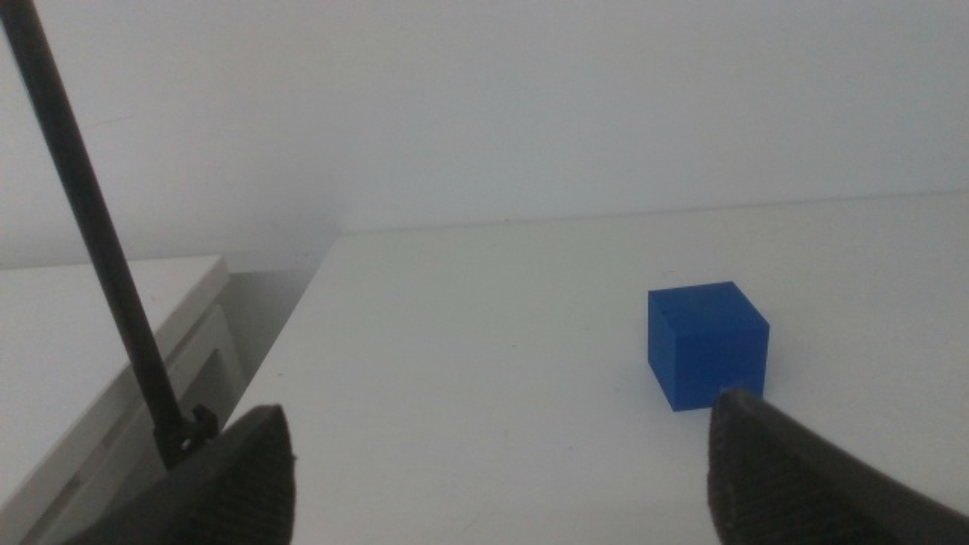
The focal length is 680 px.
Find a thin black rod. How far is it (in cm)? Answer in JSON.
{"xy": [91, 227], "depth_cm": 42.4}
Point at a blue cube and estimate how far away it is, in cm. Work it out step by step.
Position in the image: (707, 347)
Endpoints: (649, 352), (768, 339)
Size in the image = sqrt((768 - 649)^2 + (352 - 339)^2) = 120 px
Real size: about 6.9 cm
Distance = focal length * real size / size in the image = 680 * 6.9 / 120 = 39.1 cm
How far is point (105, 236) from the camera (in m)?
0.431
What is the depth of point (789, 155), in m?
0.605
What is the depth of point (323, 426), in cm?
41.1
